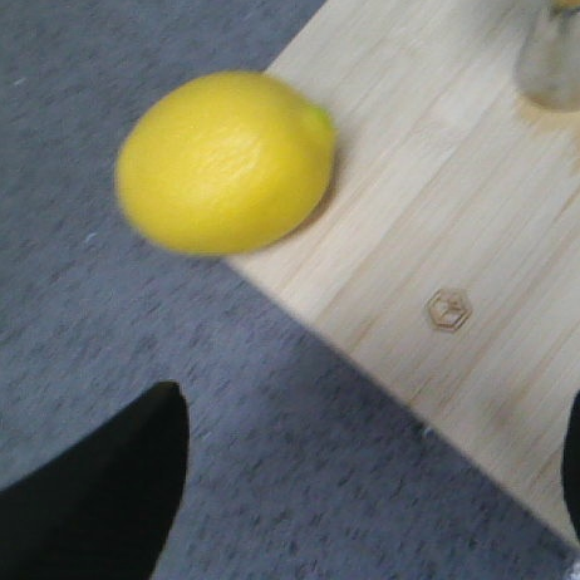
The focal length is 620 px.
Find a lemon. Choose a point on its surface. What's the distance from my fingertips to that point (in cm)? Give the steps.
Where the fingertips would meet: at (378, 429), depth ≈ 11.6 cm
Lemon: at (225, 160), depth ≈ 20.9 cm
Ahead = object depth - fingertip depth = 20.9 - 11.6 = 9.3 cm
Right of the fingertips ≈ -5.2 cm
Down from the fingertips ≈ -6.4 cm
Straight-line distance = √(ahead² + right² + down²) = √(9.3² + (-5.2)² + (-6.4)²) = 12.4 cm
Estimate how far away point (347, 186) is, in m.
0.265
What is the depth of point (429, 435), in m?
0.245
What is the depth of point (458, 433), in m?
0.226
